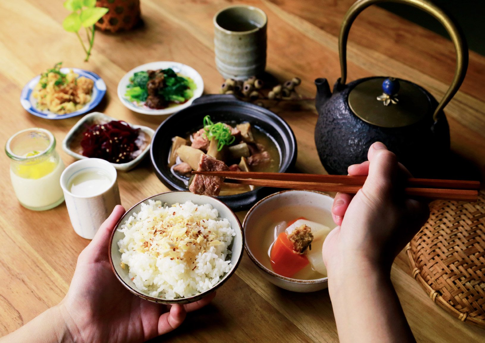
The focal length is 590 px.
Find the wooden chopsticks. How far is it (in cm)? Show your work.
Position in the image: (351, 183)
Opposite edges: (192, 171), (477, 191)
Size in pixels = sqrt((477 - 192)^2 + (191 - 171)^2) = 286 px
Actual size: about 24.2 cm
Distance from the camera = focal length * actual size / size in pixels = 590 * 24.2 / 286 = 49.9 cm
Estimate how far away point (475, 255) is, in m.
0.520
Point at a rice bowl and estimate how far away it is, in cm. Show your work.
Position in the image: (176, 247)
Opposite edges: (110, 261), (241, 232)
Size in pixels = sqrt((241 - 110)^2 + (261 - 232)^2) = 134 px
Actual size: about 11.5 cm
Distance from the camera = focal length * actual size / size in pixels = 590 * 11.5 / 134 = 50.6 cm
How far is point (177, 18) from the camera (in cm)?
87.5
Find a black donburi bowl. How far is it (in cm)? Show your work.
Position in the image: (222, 115)
Opposite edges: (152, 138), (295, 141)
Size in pixels = sqrt((295 - 152)^2 + (141 - 138)^2) = 143 px
Actual size: about 16.1 cm
Distance from the camera = focal length * actual size / size in pixels = 590 * 16.1 / 143 = 66.4 cm
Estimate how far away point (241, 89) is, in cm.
71.0
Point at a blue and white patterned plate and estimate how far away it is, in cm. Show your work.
Position in the image: (155, 67)
Opposite edges: (118, 94), (201, 79)
Size in pixels = sqrt((201 - 118)^2 + (94 - 79)^2) = 84 px
Actual size: about 10.8 cm
Distance from the camera = focal length * actual size / size in pixels = 590 * 10.8 / 84 = 75.9 cm
